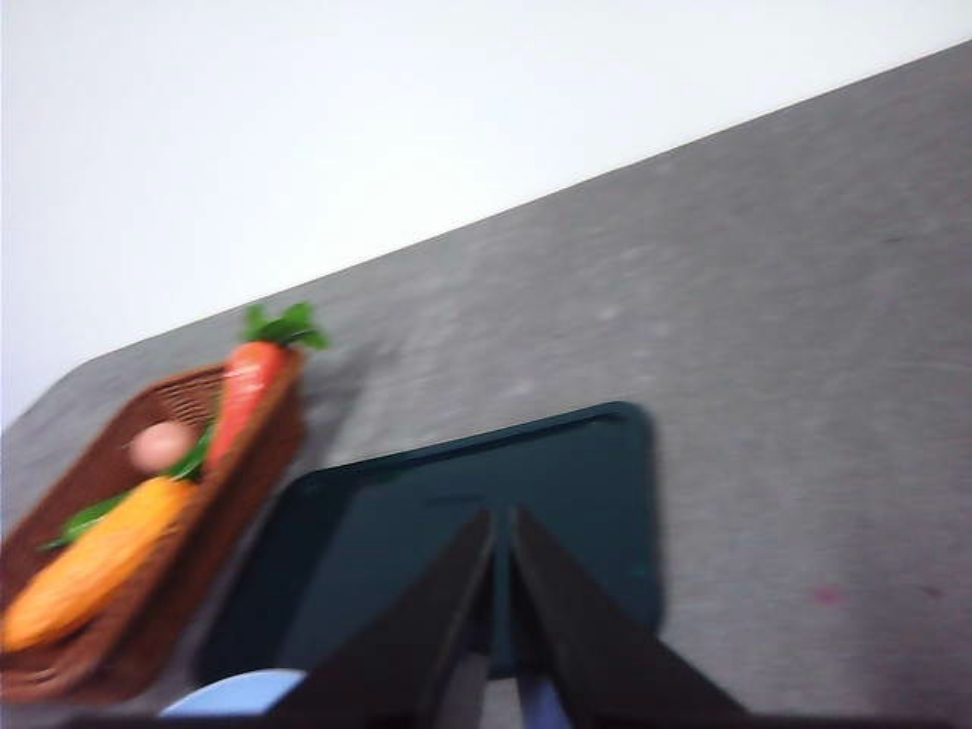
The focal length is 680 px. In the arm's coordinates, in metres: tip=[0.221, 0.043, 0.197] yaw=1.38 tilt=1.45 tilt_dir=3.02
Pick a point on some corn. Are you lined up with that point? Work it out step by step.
Corn: pixel (91, 567)
Going straight down, the gripper lands: below the picture
Offset right in the picture ~ -0.343 m
Offset up in the picture ~ 0.227 m
Picture right, in the arm's axes = (cos(yaw), sin(yaw)) = (cos(1.38), sin(1.38)) = (0.190, 0.982)
Picture up, in the arm's axes = (-sin(yaw), cos(yaw)) = (-0.982, 0.190)
Move = offset right * picture right + offset up * picture up = -0.343 * (0.190, 0.982) + 0.227 * (-0.982, 0.190) = (-0.288, -0.294) m
New position = tip + move = (0.221, 0.043) + (-0.288, -0.294) = (-0.067, -0.251) m
Distance to move = sqrt((-0.288)**2 + (-0.294)**2) = 0.412 m
Lined up (within 0.02 m)? 0.412 >= 0.02, so no
